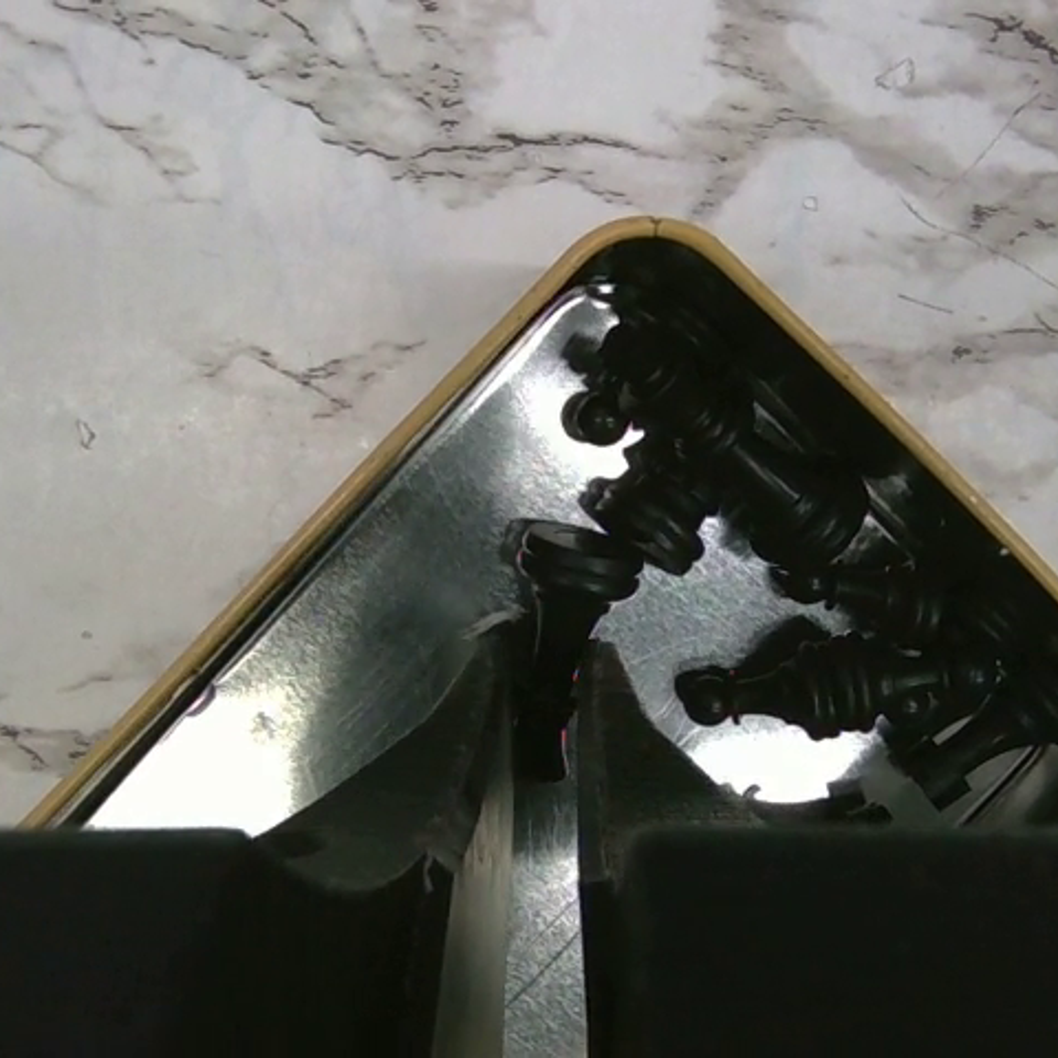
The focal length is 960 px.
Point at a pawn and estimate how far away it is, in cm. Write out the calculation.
Position in the image: (851, 684)
Edge pixels: (677, 693), (995, 680)
Size in pixels = √((995 - 677)² + (693 - 680)²) = 318 px
Physical size ≈ 4.9 cm
Depth = focal length × physical size / size in pixels = 960 × 4.9 / 318 = 14.8 cm
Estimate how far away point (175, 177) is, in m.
0.143
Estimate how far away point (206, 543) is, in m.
0.151
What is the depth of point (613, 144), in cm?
14.8
